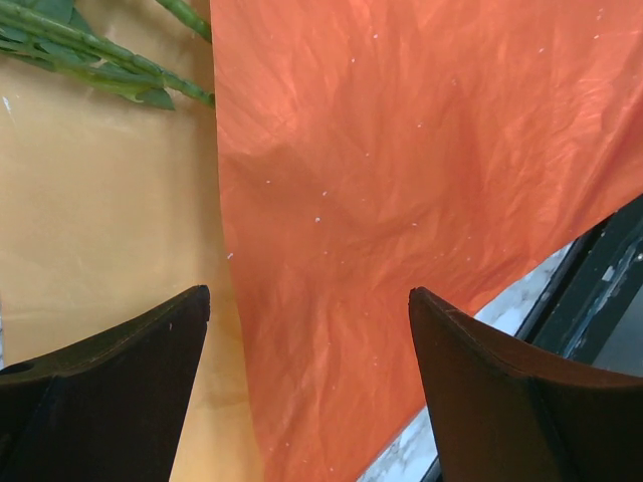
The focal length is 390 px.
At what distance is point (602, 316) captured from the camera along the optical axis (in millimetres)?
422

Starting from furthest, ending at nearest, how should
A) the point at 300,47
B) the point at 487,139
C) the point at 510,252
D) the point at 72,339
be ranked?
the point at 510,252, the point at 487,139, the point at 72,339, the point at 300,47

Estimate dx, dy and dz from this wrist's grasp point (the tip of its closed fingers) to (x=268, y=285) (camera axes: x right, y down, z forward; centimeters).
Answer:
(-2.0, 0.0, 4.0)

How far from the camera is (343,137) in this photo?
18.8 cm

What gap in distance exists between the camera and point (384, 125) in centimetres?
19.8

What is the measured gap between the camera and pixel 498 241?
0.279m

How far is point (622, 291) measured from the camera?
0.424m

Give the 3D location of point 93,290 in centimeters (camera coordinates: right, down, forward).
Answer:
(-11.0, 2.1, 18.6)

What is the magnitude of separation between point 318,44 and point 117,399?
15.3 cm

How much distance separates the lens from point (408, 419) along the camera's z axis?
0.267 metres

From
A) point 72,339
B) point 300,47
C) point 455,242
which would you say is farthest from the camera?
point 455,242

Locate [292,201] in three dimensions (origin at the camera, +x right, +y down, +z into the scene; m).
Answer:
(-0.015, -0.021, 0.186)

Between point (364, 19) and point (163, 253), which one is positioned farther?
point (163, 253)

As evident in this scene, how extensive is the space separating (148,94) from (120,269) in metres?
0.084

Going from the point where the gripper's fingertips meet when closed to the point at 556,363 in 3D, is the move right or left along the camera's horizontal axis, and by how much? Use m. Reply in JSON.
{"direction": "right", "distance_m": 0.053}

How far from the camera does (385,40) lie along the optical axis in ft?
0.602

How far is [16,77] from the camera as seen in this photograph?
15.1 cm

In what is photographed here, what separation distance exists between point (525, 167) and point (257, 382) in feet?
0.691

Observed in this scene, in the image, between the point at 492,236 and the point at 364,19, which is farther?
the point at 492,236

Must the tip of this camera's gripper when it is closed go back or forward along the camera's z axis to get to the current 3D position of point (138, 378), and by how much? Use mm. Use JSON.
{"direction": "back", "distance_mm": 55}

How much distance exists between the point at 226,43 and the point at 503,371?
147 mm

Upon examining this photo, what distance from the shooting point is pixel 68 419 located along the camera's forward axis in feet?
0.226

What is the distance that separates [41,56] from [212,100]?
5.8cm

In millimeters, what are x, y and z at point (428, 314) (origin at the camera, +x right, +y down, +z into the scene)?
(33, 22, 124)

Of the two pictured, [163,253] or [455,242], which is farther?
[455,242]

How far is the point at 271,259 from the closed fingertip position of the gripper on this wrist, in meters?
0.044

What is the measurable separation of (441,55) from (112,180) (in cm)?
17.2
